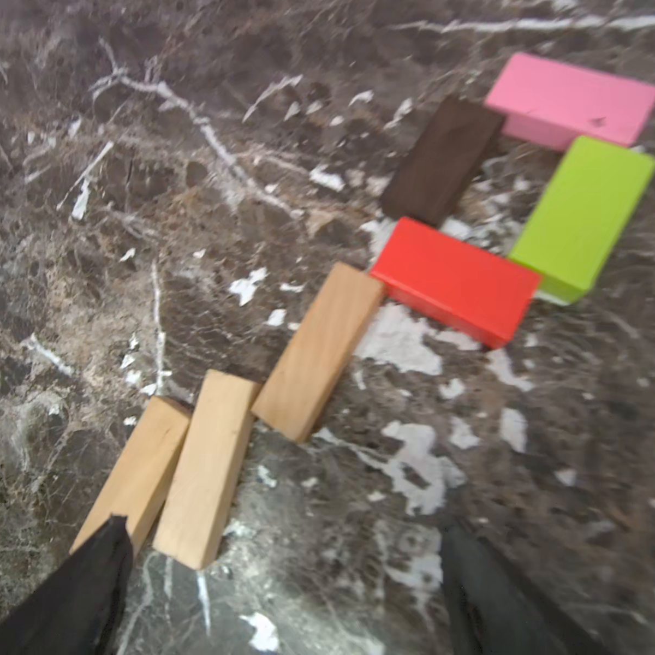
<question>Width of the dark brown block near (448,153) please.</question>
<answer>Probably around 1.2 inches.</answer>
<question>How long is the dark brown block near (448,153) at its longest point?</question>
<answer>Estimated 2.4 inches.</answer>
